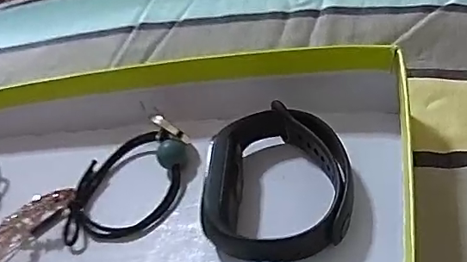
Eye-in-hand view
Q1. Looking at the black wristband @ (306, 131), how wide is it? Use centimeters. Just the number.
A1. 5

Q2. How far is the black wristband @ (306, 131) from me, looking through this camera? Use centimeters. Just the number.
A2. 20

